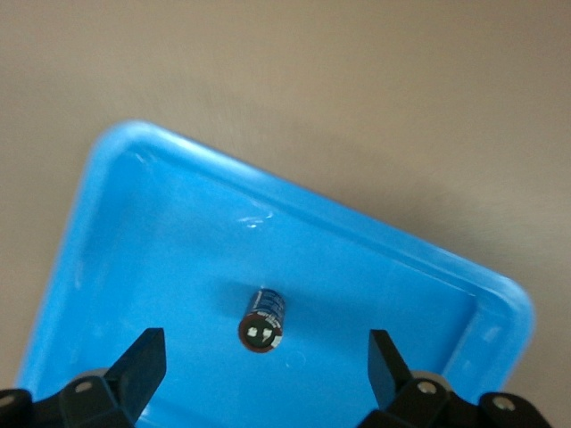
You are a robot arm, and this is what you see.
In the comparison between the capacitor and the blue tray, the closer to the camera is the capacitor.
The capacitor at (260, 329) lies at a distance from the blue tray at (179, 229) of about 0.10 meters.
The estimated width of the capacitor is 0.03 meters.
